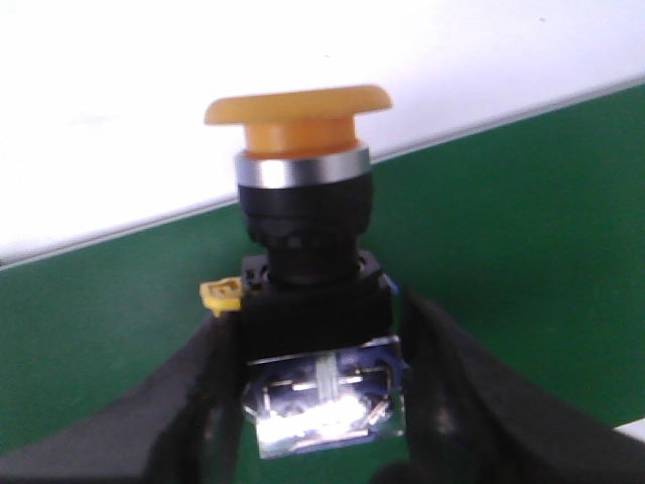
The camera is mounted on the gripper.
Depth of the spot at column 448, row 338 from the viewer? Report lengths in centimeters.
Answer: 9.8 cm
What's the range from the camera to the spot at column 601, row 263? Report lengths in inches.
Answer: 8.5 in
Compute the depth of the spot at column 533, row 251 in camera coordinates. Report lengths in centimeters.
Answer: 21.5 cm
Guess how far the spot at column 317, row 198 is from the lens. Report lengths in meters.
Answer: 0.101 m
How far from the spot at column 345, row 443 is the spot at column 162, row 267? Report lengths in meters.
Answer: 0.122 m
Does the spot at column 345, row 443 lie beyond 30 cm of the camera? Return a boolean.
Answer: false
